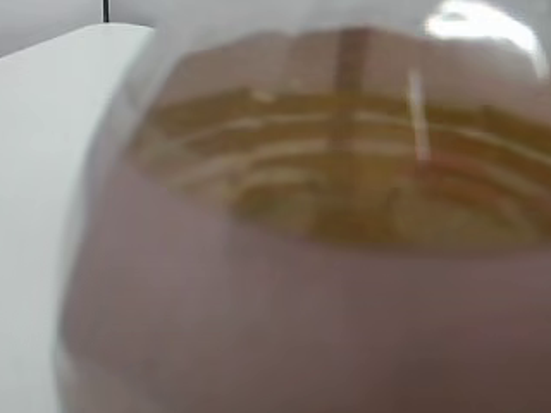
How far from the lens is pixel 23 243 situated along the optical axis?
1.268 feet

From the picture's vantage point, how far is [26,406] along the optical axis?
28.9cm

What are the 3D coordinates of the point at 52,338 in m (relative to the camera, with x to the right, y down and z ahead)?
(-0.082, 0.049, 0.323)

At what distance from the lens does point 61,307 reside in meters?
0.335

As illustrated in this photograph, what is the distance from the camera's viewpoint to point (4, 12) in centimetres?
65.8

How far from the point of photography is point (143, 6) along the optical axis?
718 millimetres

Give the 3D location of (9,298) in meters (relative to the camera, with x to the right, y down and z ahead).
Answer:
(-0.105, 0.036, 0.347)

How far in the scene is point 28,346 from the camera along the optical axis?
318 mm

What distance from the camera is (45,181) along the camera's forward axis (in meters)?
0.445

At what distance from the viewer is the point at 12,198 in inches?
16.75

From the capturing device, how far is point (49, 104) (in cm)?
54.5
